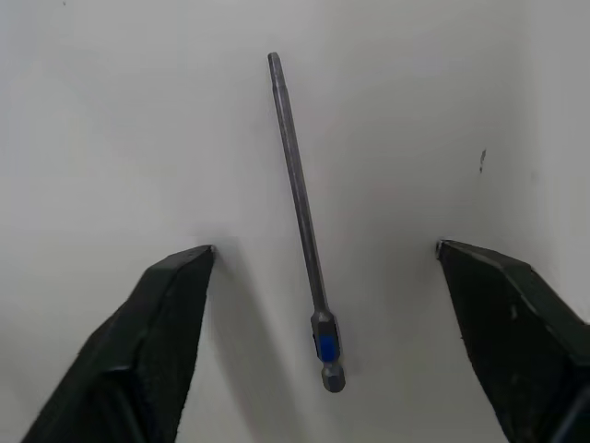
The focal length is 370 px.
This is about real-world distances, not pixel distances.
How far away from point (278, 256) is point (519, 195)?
71 mm

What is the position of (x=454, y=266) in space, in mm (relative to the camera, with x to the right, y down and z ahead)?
(42, 13, 92)

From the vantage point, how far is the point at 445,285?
0.106 m

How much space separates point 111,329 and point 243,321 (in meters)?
0.053

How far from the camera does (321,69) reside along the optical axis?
0.312 feet

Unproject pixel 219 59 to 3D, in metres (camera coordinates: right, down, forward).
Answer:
(-0.018, -0.041, 0.094)

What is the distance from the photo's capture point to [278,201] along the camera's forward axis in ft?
0.337

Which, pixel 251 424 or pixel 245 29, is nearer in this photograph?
pixel 245 29

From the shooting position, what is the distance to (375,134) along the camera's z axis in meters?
0.099

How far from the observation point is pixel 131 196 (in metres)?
0.103

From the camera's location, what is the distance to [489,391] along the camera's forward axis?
7.6 cm

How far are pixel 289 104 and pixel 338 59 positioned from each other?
0.058 feet

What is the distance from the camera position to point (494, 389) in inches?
2.92

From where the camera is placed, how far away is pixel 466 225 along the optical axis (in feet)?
0.344

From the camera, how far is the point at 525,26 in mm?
94

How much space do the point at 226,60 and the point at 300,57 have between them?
1.9 centimetres

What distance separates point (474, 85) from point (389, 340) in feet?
0.250

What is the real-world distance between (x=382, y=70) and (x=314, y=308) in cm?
6.8

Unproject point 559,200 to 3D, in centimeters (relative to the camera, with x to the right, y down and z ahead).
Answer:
(7.8, -0.4, 10.5)
